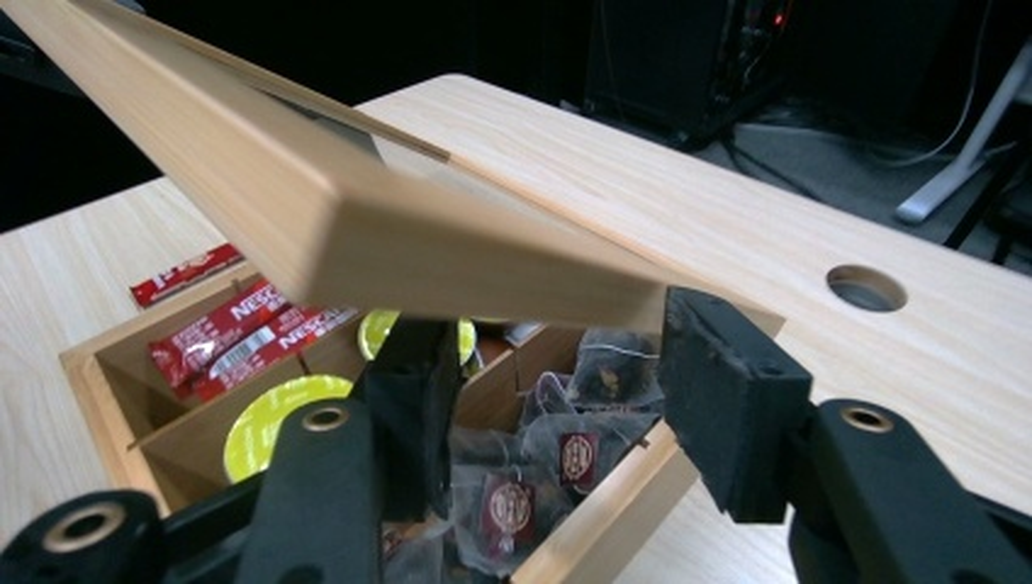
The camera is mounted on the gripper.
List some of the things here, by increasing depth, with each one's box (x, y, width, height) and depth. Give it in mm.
1. red coffee stick packet: [148, 280, 139, 107]; 253 mm
2. red coffee stick packet: [190, 307, 165, 94]; 254 mm
3. red coffee stick packet: [129, 243, 114, 66]; 401 mm

